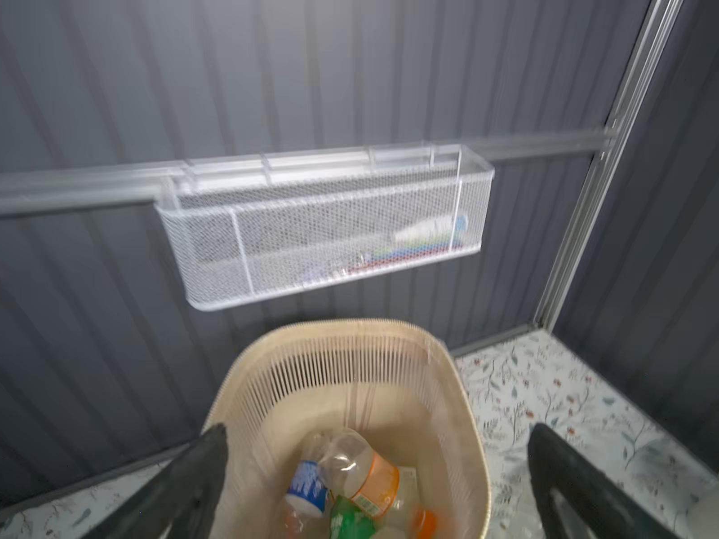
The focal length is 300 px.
From the viewpoint of this photo, pixel <344, 136> is 42 cm away.
The orange label at <378, 487> appears at a camera distance of 38 cm.
The estimated depth of pixel <118, 374> from the camera is 49 cm.
A string stretched from pixel <419, 195> to the orange label at <378, 487> would measure 34 cm.
The distance between the lens and pixel <530, 333> is 77 cm.
From the viewpoint, pixel <450, 122> is farther than pixel <419, 195> by approximately 11 cm.
The actual distance between pixel <118, 374> and pixel <512, 483> is close to 66 cm.
